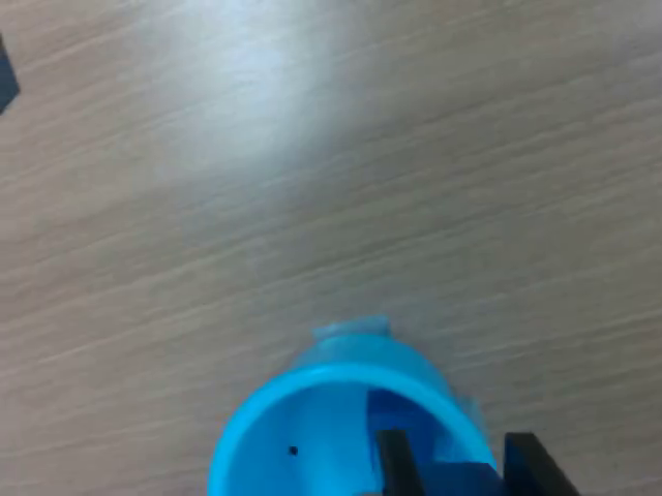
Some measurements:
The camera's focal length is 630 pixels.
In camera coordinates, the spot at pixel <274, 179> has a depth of 10.9 in.
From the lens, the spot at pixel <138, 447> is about 11.9 in away.
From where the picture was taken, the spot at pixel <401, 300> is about 11.0 in away.
